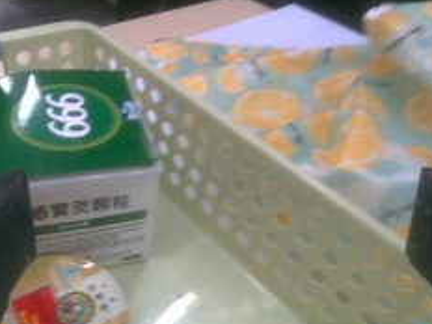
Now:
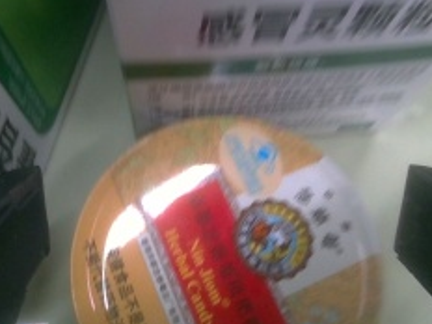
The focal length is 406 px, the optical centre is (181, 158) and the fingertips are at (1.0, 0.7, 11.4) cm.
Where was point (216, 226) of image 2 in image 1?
[46, 307]
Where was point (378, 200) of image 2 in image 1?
[146, 292]
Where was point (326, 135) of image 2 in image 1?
[119, 264]
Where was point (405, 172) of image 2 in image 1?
[163, 277]
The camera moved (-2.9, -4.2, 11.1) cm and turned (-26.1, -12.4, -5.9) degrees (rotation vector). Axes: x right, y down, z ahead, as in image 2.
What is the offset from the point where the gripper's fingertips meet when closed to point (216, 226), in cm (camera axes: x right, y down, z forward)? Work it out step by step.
Same point in image 1: (46, 307)
Lens distortion: small
Without the rotation = (46, 307) rotated by (26.1, 12.4, 5.9) degrees = (140, 104)
Shift in y = 104 - 226 = -122 px
Pixels from centre = 104 - 158 = -54 px
Depth = (focal length * move down - pixels from centre * move ahead) / shift = (406 * (-4.2) - (-54) * 11.1) / (-122) = (-1705.2 - (-599.4)) / (-122) = -1105.8 / (-122) = 9.1 cm
Right of the camera = (x - centre x) * depth / focal length = (216 - 181) * 9.1 / 406 = 0.8 cm
Down from the camera = (y - centre y) * depth / focal length = (226 - 158) * 9.1 / 406 = 1.5 cm
From the fingertips = (right, down, depth) - fingertips = (0.8, 1.5, 9.1) - (1.0, 0.7, 11.4) = (-0.2, 0.8, -2.3) cm
Between the fingers? yes
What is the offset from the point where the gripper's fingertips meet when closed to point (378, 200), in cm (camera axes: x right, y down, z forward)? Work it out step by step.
Same point in image 1: (146, 292)
Lens distortion: small
Without the rotation = (146, 292) rotated by (26.1, 12.4, 5.9) degrees = (232, 102)
Shift in x = 232 - 378 = -146 px
Pixels from centre = 232 - 181 = 51 px
Depth = (focal length * move right - pixels from centre * move ahead) / shift = (406 * (-2.9) - 51 * 11.1) / (-146) = (-1177.4 - 566.1) / (-146) = -1743.5 / (-146) = 11.9 cm
Right of the camera = (x - centre x) * depth / focal length = (378 - 181) * 11.9 / 406 = 5.8 cm
Down from the camera = (y - centre y) * depth / focal length = (200 - 158) * 11.9 / 406 = 1.2 cm
From the fingertips = (right, down, depth) - fingertips = (5.8, 1.2, 11.9) - (1.0, 0.7, 11.4) = (4.8, 0.5, 0.5) cm
Between the fingers? maybe
